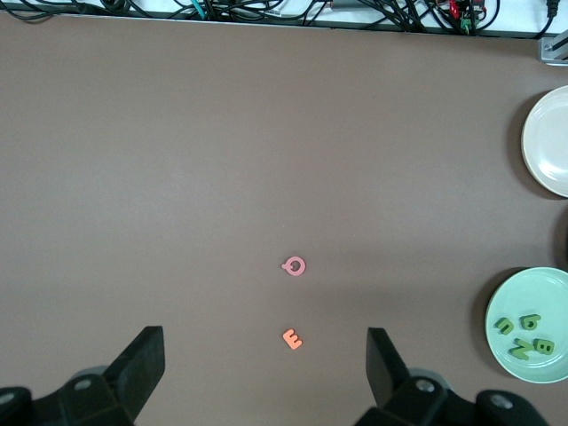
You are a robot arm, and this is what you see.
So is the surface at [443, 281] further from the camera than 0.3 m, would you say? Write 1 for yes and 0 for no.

1

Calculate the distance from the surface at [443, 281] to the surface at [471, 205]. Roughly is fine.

~0.15 m.

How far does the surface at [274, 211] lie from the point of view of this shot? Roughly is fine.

~0.60 m.

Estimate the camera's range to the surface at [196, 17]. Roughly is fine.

~0.61 m.

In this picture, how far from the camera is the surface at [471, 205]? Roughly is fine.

~0.61 m.

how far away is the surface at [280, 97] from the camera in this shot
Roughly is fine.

~0.60 m.

